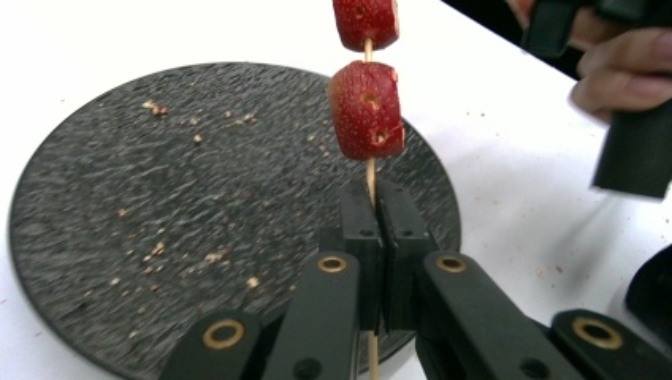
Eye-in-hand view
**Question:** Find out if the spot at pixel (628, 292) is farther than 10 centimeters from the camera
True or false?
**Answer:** true

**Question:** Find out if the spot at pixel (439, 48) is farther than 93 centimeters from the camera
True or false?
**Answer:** false

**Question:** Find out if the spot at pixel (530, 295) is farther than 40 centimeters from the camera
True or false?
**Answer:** false

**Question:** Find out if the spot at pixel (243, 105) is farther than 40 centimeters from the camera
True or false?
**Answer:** false

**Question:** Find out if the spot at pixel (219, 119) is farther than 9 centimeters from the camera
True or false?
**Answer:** true

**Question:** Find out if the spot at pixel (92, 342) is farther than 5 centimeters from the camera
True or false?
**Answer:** true

